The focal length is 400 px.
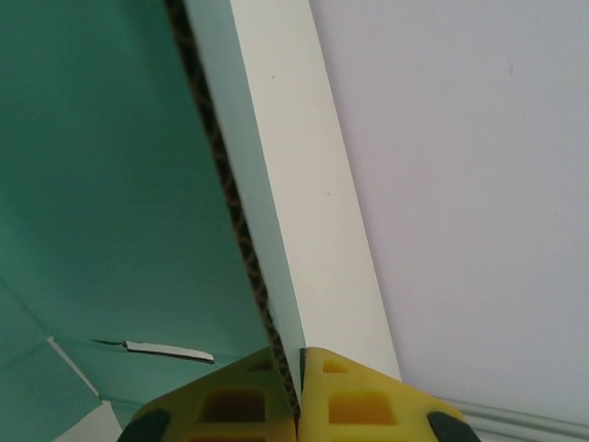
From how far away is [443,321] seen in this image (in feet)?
1.894

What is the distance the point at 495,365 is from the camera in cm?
58.5

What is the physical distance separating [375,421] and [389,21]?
1.281 feet

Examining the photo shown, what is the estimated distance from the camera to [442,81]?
0.390 meters

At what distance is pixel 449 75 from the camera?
0.383m

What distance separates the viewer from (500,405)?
0.631 metres

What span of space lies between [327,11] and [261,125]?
0.559 feet

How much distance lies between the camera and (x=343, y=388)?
2.83 inches

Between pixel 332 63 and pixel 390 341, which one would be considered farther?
pixel 390 341

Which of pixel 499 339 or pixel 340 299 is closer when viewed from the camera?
pixel 340 299

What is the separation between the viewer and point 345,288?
46.0 centimetres

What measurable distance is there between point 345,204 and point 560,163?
8.58 inches

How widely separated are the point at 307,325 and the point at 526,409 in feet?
1.512

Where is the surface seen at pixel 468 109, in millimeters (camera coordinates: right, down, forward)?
(172, -111, 394)

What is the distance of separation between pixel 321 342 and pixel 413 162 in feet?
0.733

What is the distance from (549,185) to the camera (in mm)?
402

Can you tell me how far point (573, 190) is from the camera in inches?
15.48

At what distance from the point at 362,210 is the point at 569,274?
25.1 centimetres

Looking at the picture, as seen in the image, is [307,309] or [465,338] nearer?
[307,309]

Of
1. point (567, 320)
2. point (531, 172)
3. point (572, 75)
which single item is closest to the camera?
point (572, 75)

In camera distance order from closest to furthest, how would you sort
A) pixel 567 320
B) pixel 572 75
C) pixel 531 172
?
pixel 572 75 < pixel 531 172 < pixel 567 320

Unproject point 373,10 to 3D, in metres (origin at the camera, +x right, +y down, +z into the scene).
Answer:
(0.076, -0.202, 0.381)

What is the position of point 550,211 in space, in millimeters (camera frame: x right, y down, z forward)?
(271, -10, 418)
